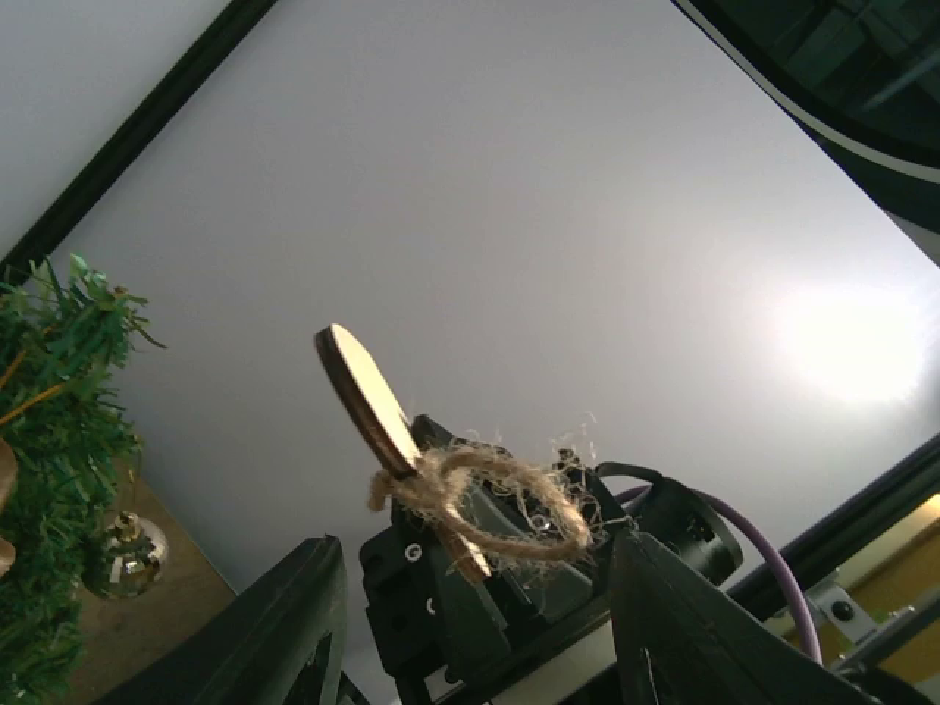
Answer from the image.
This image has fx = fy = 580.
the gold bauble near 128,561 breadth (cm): 3.3
